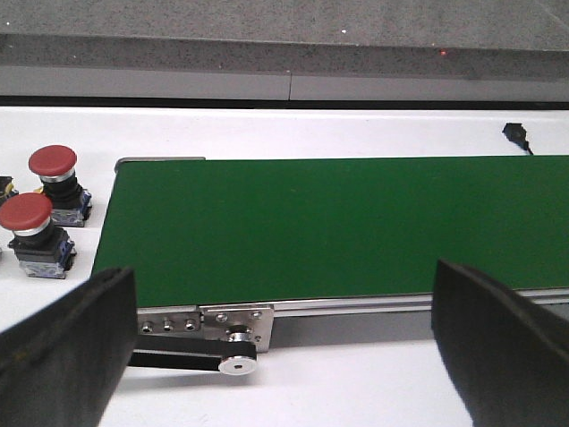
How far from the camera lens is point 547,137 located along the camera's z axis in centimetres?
57.9

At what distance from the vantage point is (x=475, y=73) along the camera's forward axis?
1.848 ft

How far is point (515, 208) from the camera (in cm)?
38.8

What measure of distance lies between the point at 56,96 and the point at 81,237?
0.237 m

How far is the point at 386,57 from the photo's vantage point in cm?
53.5

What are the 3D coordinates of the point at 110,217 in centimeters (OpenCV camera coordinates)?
(-13.9, 0.3, 35.2)

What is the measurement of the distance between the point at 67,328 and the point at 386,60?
1.750 ft

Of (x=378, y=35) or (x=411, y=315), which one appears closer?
(x=411, y=315)

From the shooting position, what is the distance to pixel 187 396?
0.331 m

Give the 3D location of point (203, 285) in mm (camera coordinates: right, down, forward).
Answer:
(-57, 51, 315)

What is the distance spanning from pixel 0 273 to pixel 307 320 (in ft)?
0.880

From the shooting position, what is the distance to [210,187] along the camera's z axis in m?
0.380

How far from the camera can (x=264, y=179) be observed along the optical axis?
391mm

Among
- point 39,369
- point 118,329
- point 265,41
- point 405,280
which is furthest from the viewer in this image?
point 265,41

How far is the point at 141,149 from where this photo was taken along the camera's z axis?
0.509 meters

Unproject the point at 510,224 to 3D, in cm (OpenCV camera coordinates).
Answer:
(19.1, 0.9, 37.5)

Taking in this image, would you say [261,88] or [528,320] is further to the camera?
[261,88]

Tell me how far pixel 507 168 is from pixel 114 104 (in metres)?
0.466

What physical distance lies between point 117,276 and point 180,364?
243 mm

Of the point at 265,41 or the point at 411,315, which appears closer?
the point at 411,315

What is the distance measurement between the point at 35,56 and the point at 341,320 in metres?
0.451

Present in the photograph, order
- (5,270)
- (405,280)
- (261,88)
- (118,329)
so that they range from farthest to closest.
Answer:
(261,88) → (5,270) → (405,280) → (118,329)

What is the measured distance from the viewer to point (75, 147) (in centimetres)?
50.2
